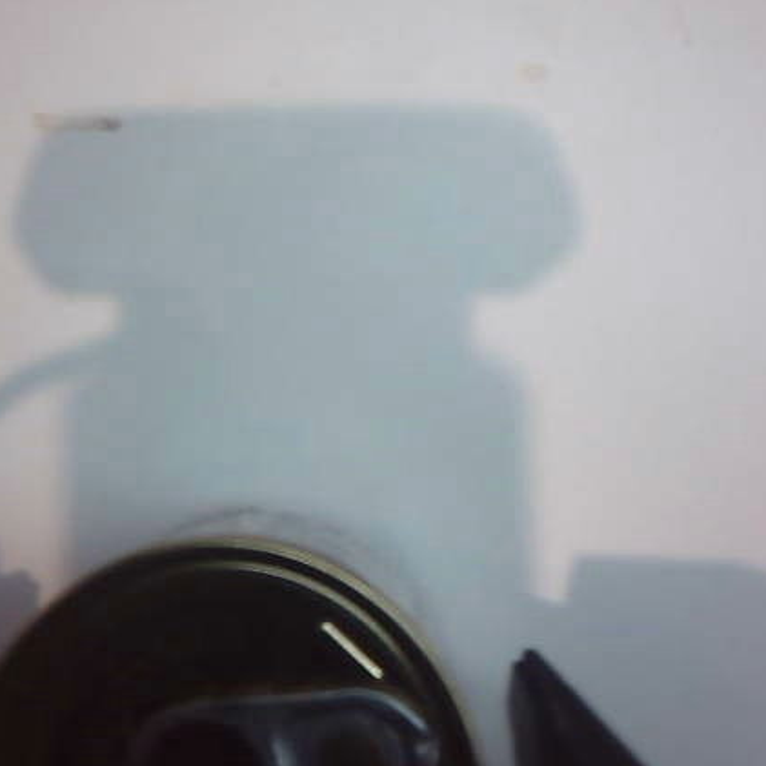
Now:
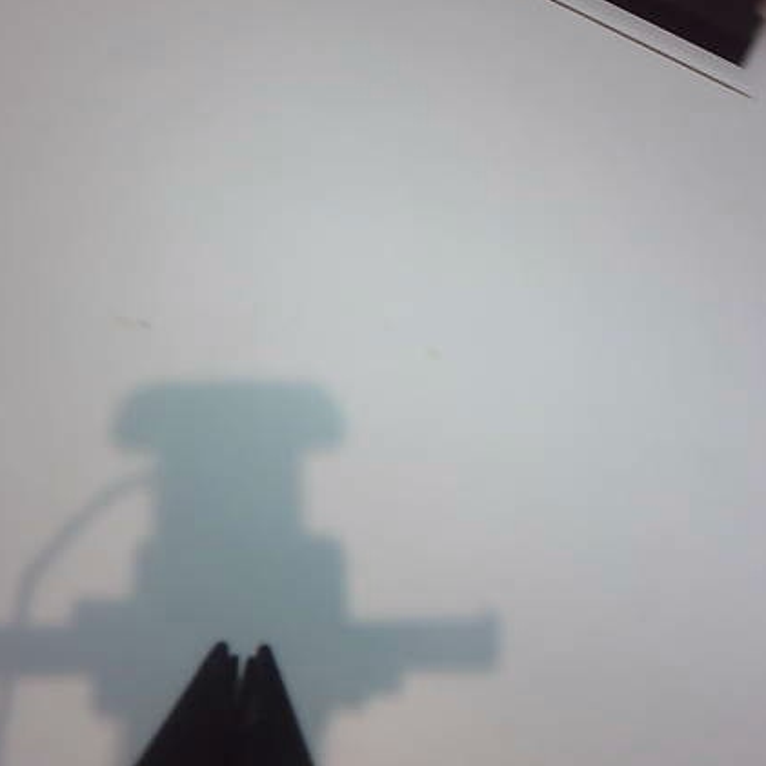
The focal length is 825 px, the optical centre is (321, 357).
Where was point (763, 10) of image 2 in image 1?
out of view
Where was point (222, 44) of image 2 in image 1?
out of view
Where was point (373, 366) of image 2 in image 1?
[758, 194]
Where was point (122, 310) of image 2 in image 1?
[24, 95]
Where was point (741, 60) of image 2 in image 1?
out of view
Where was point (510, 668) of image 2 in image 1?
out of view
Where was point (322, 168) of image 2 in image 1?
out of view
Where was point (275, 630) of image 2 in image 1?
out of view
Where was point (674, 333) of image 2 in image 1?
out of view
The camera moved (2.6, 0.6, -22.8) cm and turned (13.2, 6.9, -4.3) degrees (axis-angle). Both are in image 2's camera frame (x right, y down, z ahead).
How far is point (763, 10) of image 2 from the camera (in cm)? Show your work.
In image 1: out of view, so can't triangulate
Depth ≈ 42.8 cm
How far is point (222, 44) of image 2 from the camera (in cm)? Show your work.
In image 1: out of view, so can't triangulate
Depth ≈ 40.1 cm
